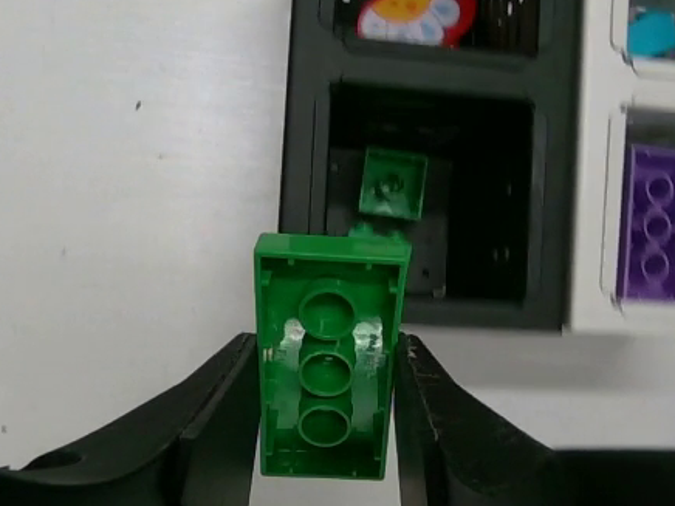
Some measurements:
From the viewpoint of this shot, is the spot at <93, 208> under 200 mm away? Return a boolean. False
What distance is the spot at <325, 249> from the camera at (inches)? 5 in
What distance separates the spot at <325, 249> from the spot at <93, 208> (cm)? 24 cm
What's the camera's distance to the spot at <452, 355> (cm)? 35 cm
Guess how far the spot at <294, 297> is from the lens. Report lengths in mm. 137 mm
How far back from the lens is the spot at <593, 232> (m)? 0.22 m
